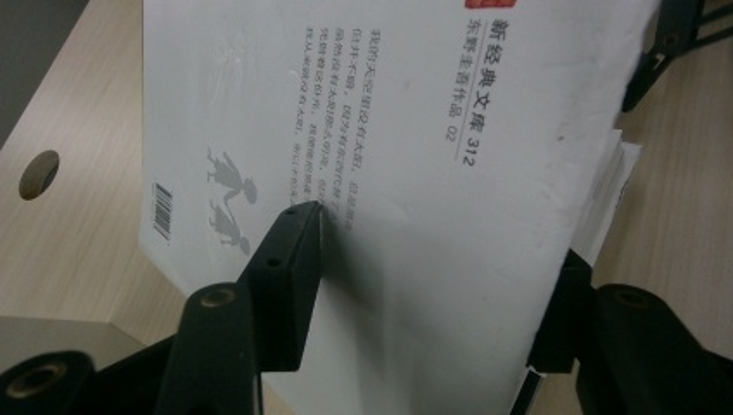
Given 10cm, is the barcode at (161, 210) nearer the camera than that? Yes or no?
No.
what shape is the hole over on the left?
round, looks oval from here
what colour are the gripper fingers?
the gripper fingers are black.
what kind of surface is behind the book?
a light wood-grain surface
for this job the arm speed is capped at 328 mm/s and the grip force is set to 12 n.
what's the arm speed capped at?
328 mm/s
How far back from the book at (415, 173) is point (324, 362) along the optical axis? In cm, please.
4.2cm.
